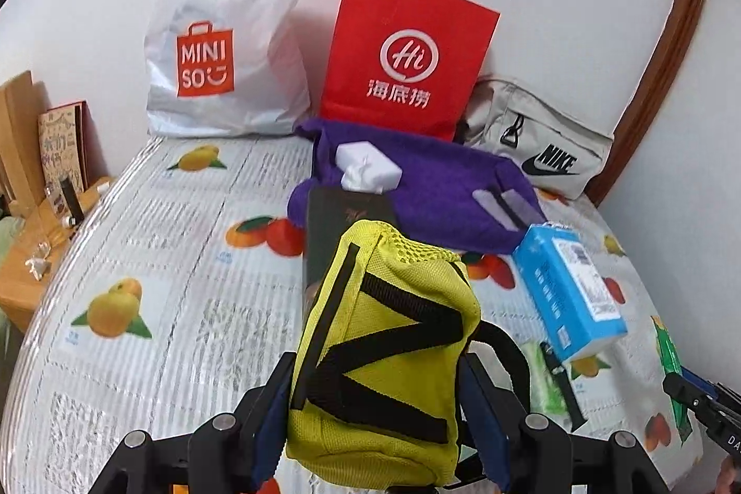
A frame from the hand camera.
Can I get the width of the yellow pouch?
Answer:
0.052 meters.
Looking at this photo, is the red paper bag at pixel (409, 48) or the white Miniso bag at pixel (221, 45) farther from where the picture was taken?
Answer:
The red paper bag.
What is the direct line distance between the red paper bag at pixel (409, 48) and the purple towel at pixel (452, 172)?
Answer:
0.210 meters.
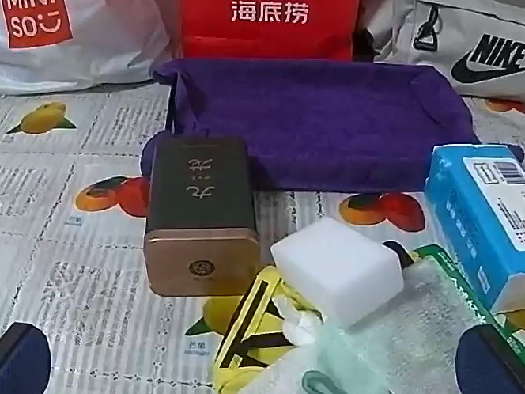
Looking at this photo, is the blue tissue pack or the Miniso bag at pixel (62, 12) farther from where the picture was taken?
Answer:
The Miniso bag.
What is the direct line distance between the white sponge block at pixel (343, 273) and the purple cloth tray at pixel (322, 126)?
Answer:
0.295 meters.
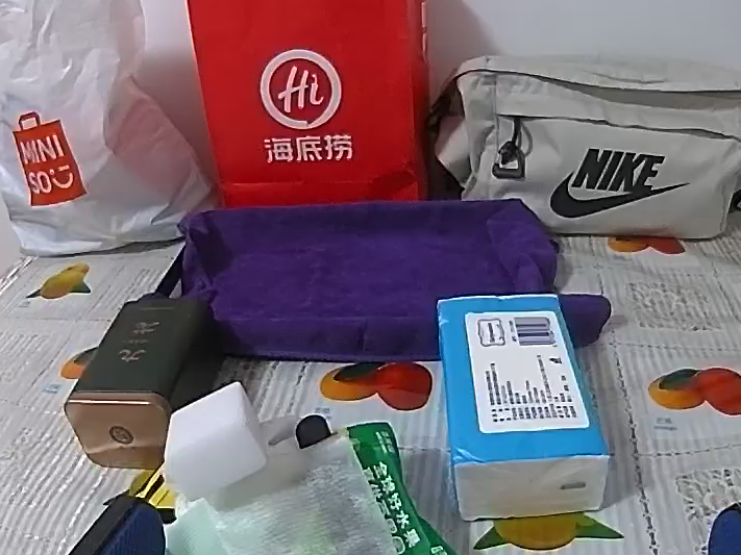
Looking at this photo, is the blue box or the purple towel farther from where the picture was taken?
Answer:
The purple towel.
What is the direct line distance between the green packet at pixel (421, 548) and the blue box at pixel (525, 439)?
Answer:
0.084 meters.
